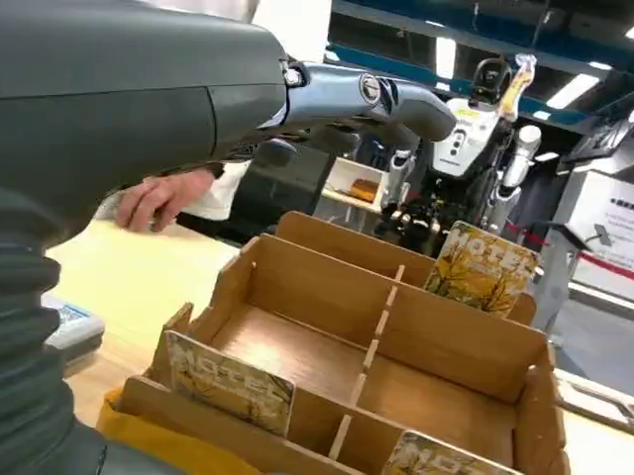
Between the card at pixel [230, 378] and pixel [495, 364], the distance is 7 inches.
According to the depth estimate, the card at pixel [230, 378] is 6 inches from the camera.
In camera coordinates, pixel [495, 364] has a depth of 10 inches.
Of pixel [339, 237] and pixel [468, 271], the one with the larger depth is pixel [339, 237].
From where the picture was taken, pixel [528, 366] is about 10 inches away.
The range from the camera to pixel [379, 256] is 12 inches.
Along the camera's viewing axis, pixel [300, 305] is 11 inches out.
